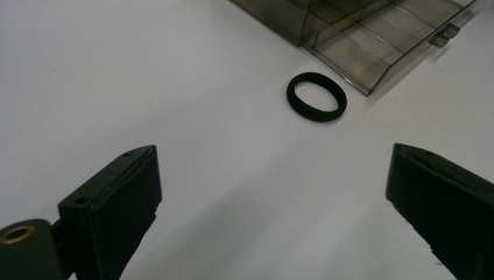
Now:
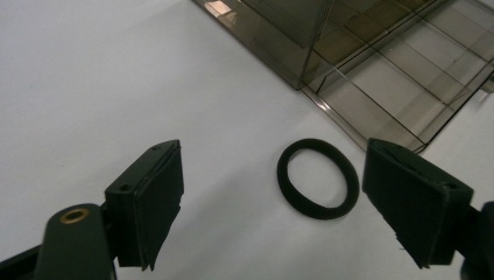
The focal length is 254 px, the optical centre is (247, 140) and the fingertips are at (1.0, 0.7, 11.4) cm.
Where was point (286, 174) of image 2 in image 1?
[294, 93]
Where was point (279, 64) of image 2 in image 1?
[283, 28]
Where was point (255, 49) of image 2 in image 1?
[265, 20]
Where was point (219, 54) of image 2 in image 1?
[237, 24]
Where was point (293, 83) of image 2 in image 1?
[294, 41]
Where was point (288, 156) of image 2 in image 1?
[294, 85]
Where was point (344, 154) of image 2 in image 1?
[335, 82]
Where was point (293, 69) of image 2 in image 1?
[294, 31]
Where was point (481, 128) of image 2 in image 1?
[437, 72]
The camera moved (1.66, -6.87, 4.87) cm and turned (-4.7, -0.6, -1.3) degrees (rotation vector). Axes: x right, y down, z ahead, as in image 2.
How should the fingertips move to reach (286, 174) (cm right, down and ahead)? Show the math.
In image 1: (294, 93)
Lens distortion: small
With the camera's turn undone = (294, 93) rotated by (4.7, 0.6, 1.3) degrees = (299, 72)
Disparity in y = 72 - 174 = -102 px
Pixels from centre = 72 - 140 = -68 px
Depth = (focal length · move down - pixels from centre · move ahead) / disparity = (254 · (-6.87) - (-68) · 4.87) / (-102) = (-1744.98 - (-331.16)) / (-102) = -1413.82 / (-102) = 13.9 cm
Right of the camera = (x - centre x) · depth / focal length = (286 - 247) · 13.9 / 254 = 2.1 cm
Down from the camera = (y - centre y) · depth / focal length = (174 - 140) · 13.9 / 254 = 1.9 cm
Offset = (right, down, depth) - fingertips = (2.1, 1.9, 13.9) - (1.0, 0.7, 11.4) = (1.1, 1.2, 2.5) cm
Between the fingers? no
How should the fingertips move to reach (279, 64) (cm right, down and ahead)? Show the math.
In image 1: (283, 28)
Lens distortion: small
With the camera's turn undone = (283, 28) rotated by (4.7, 0.6, 1.3) degrees = (290, 3)
Disparity in y = 3 - 64 = -61 px
Pixels from centre = 3 - 140 = -137 px
Depth = (focal length · move down - pixels from centre · move ahead) / disparity = (254 · (-6.87) - (-137) · 4.87) / (-61) = (-1744.98 - (-667.19)) / (-61) = -1077.79 / (-61) = 17.7 cm
Right of the camera = (x - centre x) · depth / focal length = (279 - 247) · 17.7 / 254 = 2.2 cm
Down from the camera = (y - centre y) · depth / focal length = (64 - 140) · 17.7 / 254 = -5.3 cm
Offset = (right, down, depth) - fingertips = (2.2, -5.3, 17.7) - (1.0, 0.7, 11.4) = (1.2, -6.0, 6.3) cm
Between the fingers? no
